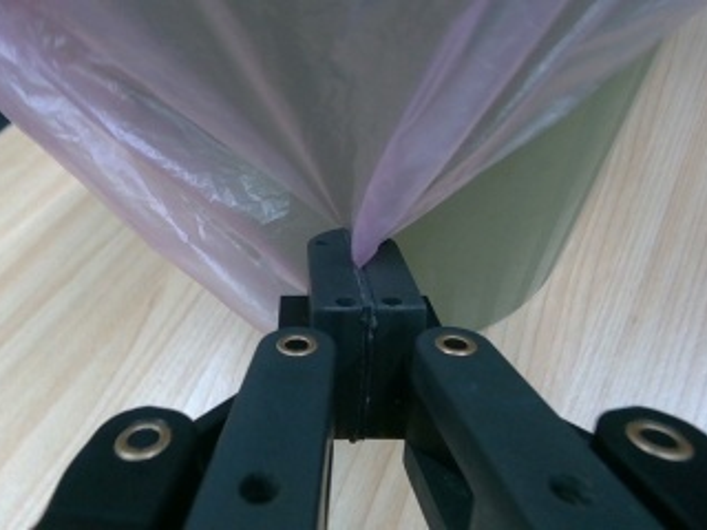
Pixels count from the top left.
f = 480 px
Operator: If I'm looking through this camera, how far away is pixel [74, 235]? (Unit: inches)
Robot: 11 inches
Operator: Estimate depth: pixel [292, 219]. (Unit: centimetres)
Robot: 13 centimetres
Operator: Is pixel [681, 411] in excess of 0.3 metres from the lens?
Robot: nope
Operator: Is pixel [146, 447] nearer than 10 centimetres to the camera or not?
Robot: yep
